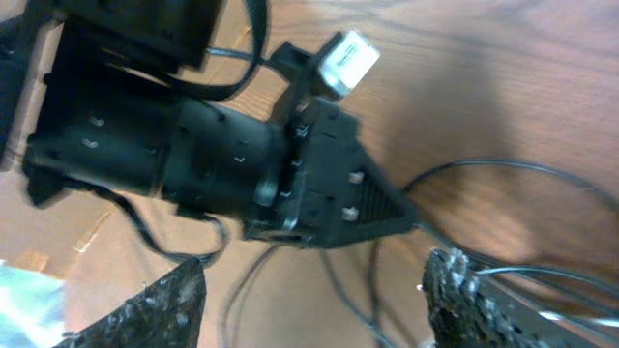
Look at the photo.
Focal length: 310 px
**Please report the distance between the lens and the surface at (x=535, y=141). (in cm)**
23.2

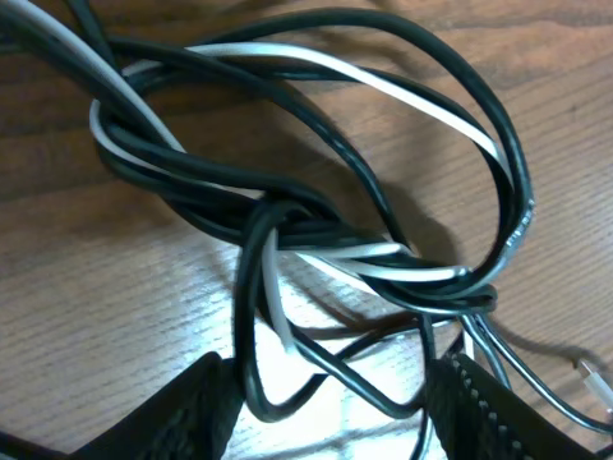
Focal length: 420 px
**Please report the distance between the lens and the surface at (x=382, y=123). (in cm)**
13.9

